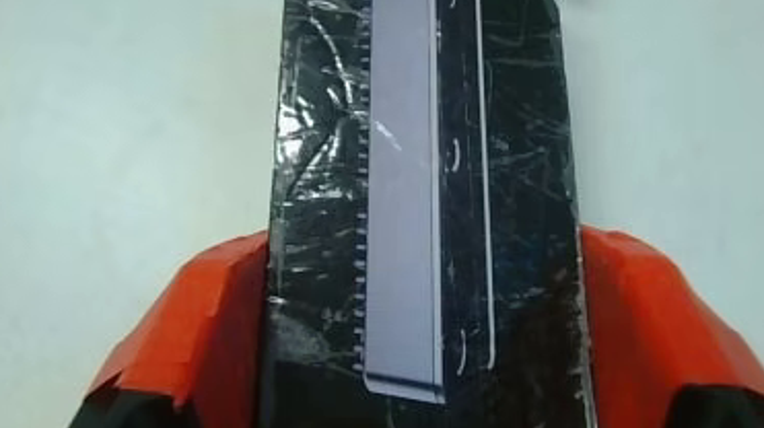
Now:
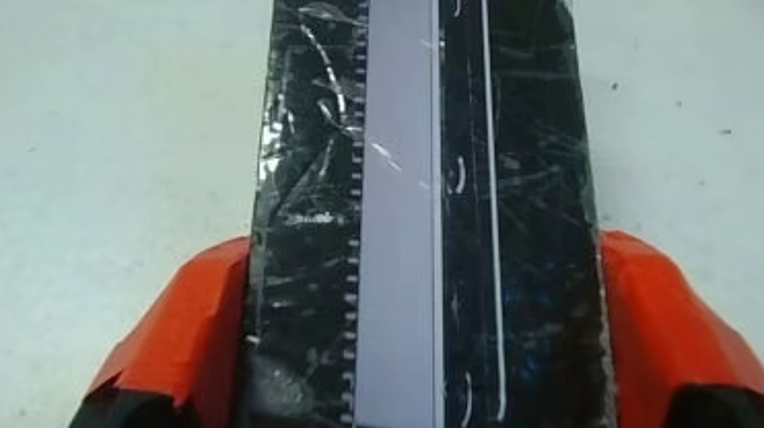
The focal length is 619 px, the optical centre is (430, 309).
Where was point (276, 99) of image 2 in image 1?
moved
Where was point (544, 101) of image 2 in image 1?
moved
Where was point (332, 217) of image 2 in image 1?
moved
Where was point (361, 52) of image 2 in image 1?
moved
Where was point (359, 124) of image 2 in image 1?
moved
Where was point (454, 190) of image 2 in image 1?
moved
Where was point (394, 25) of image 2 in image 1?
moved
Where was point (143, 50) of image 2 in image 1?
out of view
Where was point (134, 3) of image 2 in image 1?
out of view
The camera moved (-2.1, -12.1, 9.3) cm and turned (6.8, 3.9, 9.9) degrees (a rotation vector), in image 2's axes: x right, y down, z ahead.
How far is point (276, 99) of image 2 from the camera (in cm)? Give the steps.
Same point in image 1: it moved, so can't triangulate
Estimated depth ≈ 12.0 cm
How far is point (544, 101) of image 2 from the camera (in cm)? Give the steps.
Same point in image 1: it moved, so can't triangulate
Estimated depth ≈ 12.4 cm
